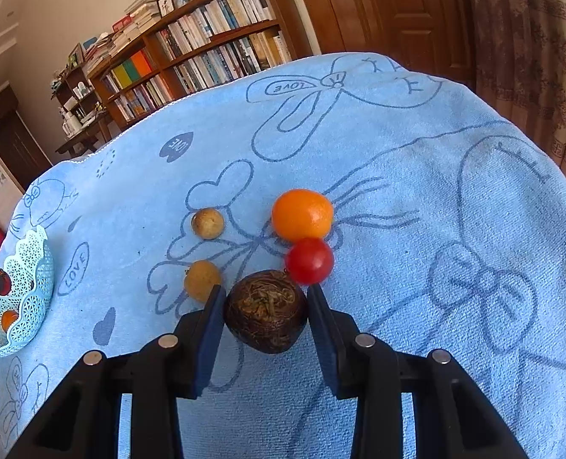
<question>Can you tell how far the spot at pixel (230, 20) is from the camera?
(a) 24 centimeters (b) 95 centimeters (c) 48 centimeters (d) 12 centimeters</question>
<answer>(b) 95 centimeters</answer>
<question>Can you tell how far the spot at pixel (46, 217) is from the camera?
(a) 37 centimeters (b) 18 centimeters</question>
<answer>(a) 37 centimeters</answer>
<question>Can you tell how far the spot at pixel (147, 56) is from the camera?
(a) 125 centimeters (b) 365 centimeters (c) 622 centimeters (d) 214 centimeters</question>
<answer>(a) 125 centimeters</answer>
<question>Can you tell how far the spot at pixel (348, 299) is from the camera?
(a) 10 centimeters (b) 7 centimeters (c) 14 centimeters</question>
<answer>(c) 14 centimeters</answer>
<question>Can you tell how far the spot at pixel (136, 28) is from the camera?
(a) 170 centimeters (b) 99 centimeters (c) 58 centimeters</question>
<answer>(b) 99 centimeters</answer>
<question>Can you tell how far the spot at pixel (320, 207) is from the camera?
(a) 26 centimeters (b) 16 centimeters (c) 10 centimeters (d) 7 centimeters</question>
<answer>(b) 16 centimeters</answer>
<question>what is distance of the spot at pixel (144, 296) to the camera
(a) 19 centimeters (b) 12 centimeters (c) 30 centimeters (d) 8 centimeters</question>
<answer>(a) 19 centimeters</answer>
